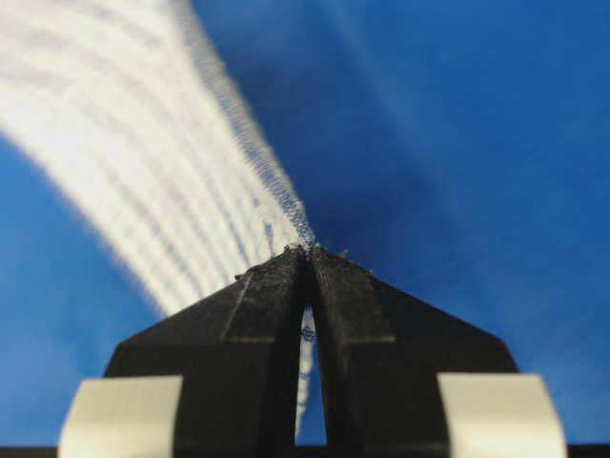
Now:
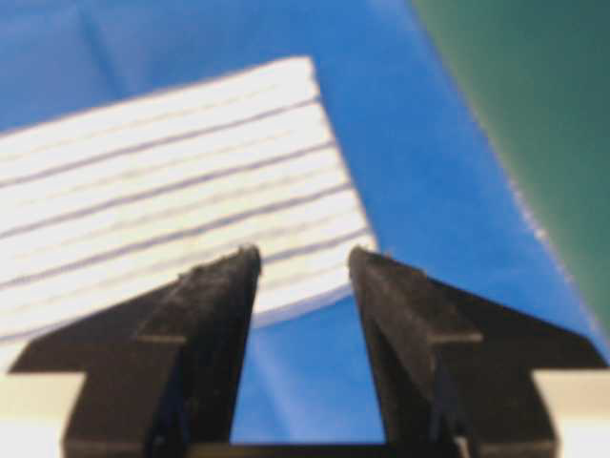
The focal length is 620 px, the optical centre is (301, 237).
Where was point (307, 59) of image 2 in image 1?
out of view
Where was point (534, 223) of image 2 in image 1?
out of view
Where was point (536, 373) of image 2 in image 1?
on the gripper
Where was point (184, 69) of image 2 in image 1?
out of view
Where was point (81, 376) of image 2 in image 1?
on the gripper
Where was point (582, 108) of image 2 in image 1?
out of view
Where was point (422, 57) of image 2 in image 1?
out of view
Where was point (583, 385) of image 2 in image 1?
on the gripper
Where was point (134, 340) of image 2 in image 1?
on the gripper
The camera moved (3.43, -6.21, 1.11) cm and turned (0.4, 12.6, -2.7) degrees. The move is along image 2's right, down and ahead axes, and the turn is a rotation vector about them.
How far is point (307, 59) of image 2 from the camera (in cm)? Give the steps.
In image 1: out of view, so can't triangulate
Estimated depth ≈ 35.6 cm
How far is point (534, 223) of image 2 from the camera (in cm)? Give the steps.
In image 1: out of view, so can't triangulate
Estimated depth ≈ 33.9 cm
